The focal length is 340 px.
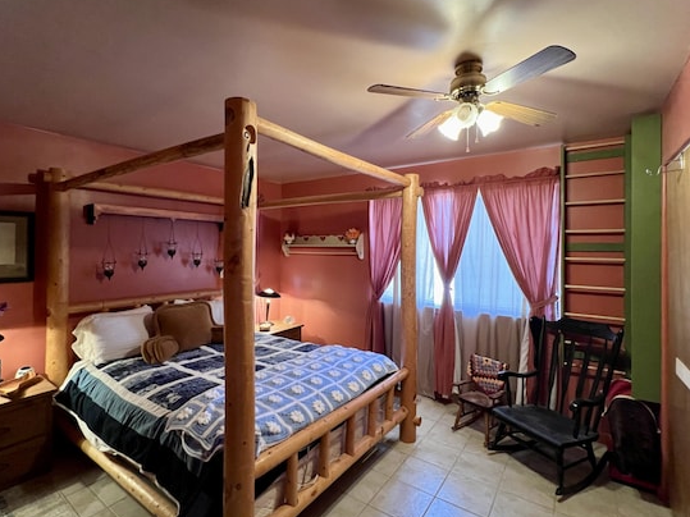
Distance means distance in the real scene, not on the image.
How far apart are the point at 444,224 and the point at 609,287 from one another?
1.48 m

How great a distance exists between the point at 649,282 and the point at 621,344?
52cm

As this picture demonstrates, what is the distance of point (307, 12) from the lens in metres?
1.37

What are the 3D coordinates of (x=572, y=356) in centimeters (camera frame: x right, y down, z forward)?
(178, 77, 264)

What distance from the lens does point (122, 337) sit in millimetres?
2749

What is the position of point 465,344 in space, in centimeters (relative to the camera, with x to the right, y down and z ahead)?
(122, 88, 342)

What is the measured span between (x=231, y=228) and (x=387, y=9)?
107cm

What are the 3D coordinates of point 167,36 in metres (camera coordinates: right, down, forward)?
(-0.79, -0.98, 1.51)

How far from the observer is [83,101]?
7.09 ft

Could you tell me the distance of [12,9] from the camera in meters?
1.32

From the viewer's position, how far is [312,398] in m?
2.08

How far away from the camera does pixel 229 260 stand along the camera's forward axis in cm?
148

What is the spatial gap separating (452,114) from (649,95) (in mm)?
1344

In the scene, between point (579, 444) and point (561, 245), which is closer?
point (579, 444)

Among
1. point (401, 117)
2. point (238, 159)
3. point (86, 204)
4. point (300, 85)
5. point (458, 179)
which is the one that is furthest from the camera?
point (458, 179)

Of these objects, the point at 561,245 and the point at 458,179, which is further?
the point at 458,179

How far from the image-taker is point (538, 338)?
9.48ft

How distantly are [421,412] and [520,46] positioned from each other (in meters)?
3.07

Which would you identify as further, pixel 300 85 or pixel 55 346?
pixel 55 346

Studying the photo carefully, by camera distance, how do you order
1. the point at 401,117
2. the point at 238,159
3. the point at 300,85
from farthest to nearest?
the point at 401,117, the point at 300,85, the point at 238,159

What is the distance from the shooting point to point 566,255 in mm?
2944

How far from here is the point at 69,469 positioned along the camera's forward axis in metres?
2.41

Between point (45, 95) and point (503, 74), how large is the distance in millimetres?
2572
